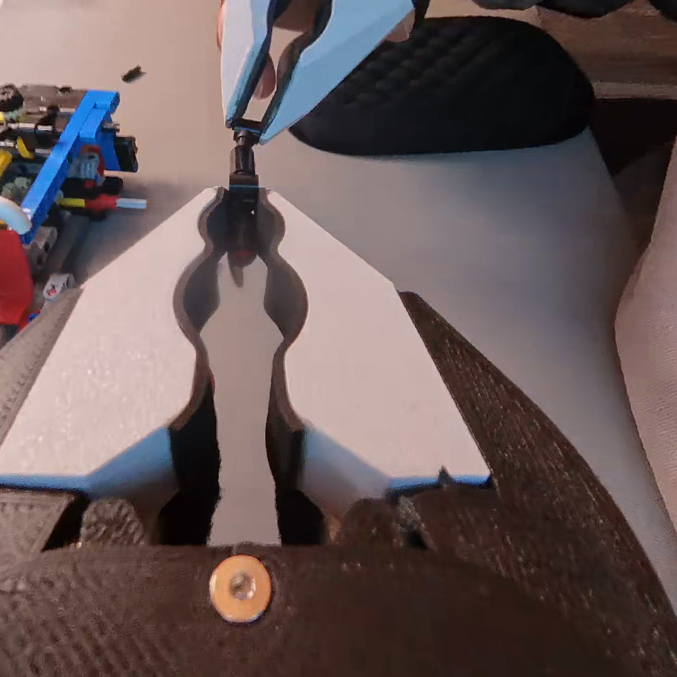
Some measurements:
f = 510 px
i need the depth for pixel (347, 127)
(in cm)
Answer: About 27.4 cm
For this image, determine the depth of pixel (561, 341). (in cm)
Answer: About 23.6 cm
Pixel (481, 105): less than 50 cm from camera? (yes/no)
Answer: Yes
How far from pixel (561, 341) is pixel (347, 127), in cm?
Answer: About 15.0 cm
